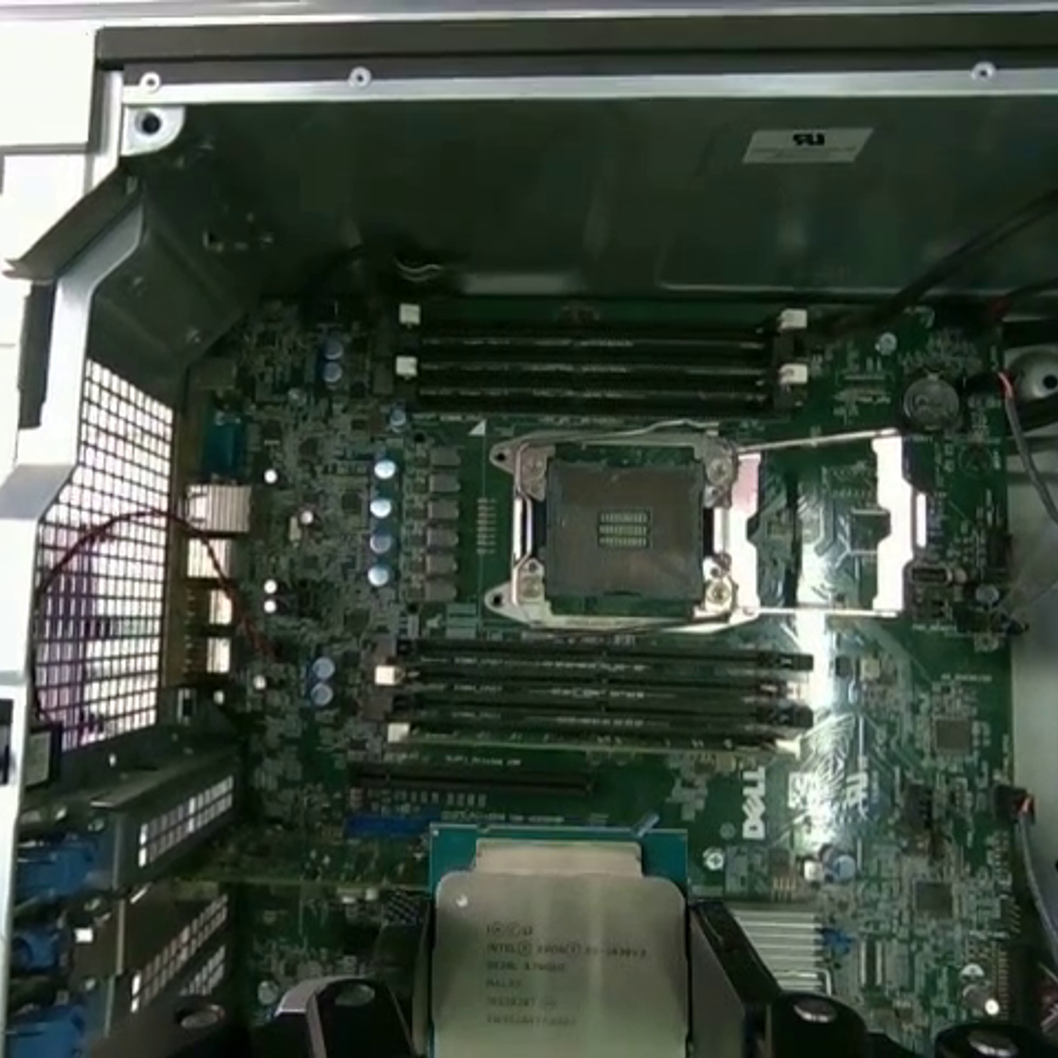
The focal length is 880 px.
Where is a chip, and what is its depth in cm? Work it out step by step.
Pixel: (624, 527)
Endpoints: (548, 531), (704, 533)
Size in the image = √((704 - 548)² + (533 - 531)²) = 156 px
Actual size ≈ 5.8 cm
Distance from the camera = focal length × actual size / size in the image = 880 × 5.8 / 156 = 32.7 cm
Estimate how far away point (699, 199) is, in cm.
25.7
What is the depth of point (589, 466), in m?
0.332
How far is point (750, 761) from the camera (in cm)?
32.0
